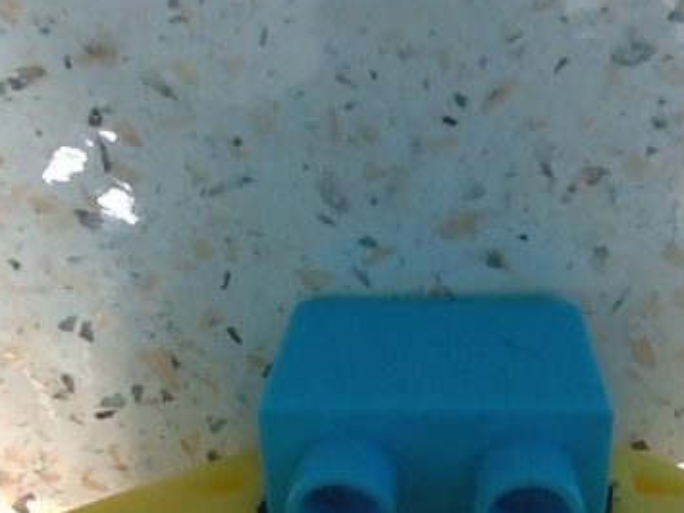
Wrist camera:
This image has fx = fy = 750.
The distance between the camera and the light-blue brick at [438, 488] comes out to 7.0 cm.
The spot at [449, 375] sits 7.1 cm from the camera.
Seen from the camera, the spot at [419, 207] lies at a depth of 8.0 cm.
